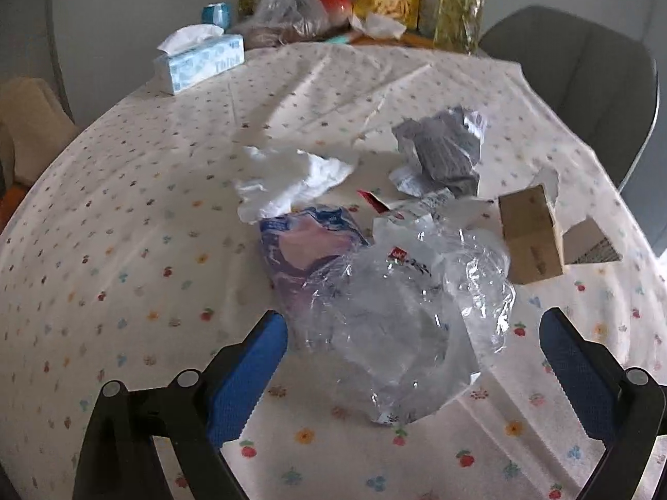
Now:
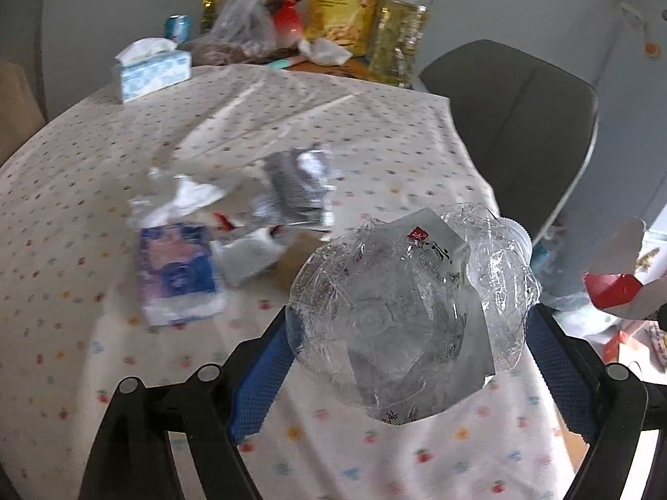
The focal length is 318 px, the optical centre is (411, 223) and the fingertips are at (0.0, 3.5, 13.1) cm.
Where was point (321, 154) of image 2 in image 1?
[480, 118]
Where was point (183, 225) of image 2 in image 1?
[315, 210]
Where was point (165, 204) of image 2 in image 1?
[292, 185]
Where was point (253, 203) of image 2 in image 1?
[393, 178]
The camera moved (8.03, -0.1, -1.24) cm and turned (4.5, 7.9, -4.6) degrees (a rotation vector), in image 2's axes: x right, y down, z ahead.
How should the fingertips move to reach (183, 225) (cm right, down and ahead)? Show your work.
Same point in image 1: (315, 210)
Lens distortion: too large to triangulate
Depth by eye ≈ 17.6 cm
Right of the camera ≈ -15.6 cm
Down from the camera ≈ 0.2 cm
From the fingertips = (right, down, depth) - fingertips = (-15.6, 0.2, 17.6) - (0.0, 3.5, 13.1) = (-15.6, -3.3, 4.5) cm
Is that point where the fingertips would close? no
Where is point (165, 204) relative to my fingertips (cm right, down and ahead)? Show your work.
Same point in image 1: (292, 185)
Lens distortion: too large to triangulate
Depth by eye ≈ 16.4 cm
Right of the camera ≈ -16.4 cm
Down from the camera ≈ -1.3 cm
From the fingertips = (right, down, depth) - fingertips = (-16.4, -1.3, 16.4) - (0.0, 3.5, 13.1) = (-16.4, -4.8, 3.3) cm
Is that point where the fingertips would close? no
